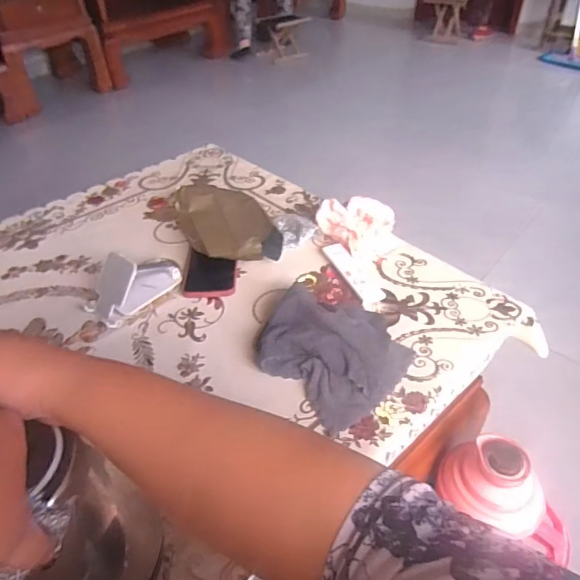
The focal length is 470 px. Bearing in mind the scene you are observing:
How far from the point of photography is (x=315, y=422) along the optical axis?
0.544 metres

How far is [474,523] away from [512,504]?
0.465 m

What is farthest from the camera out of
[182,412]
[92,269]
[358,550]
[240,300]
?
[92,269]

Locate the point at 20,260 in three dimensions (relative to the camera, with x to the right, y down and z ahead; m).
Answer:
(-0.446, -0.048, 0.781)

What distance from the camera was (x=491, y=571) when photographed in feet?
0.691

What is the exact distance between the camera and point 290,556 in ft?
0.896

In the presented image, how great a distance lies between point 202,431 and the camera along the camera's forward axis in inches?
11.68

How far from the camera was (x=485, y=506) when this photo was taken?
0.649 meters

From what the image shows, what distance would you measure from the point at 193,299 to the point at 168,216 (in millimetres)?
243

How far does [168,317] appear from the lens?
2.215ft

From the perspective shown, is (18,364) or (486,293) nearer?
(18,364)

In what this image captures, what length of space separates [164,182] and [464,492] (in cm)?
78.6

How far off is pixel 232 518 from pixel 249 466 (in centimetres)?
3.1

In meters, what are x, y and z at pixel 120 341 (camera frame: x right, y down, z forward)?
(-0.230, 0.070, 0.642)

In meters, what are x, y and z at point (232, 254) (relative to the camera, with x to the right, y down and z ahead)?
(-0.085, -0.053, 0.702)

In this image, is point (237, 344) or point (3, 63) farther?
point (3, 63)

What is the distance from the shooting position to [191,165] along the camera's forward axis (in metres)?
1.036

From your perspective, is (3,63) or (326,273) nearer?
(326,273)

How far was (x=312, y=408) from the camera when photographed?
0.557 meters

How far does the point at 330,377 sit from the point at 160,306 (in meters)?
0.278

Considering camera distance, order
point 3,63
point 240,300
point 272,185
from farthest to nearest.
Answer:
point 3,63 > point 272,185 > point 240,300

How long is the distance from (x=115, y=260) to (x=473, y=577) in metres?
0.583

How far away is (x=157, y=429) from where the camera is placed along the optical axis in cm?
29.9
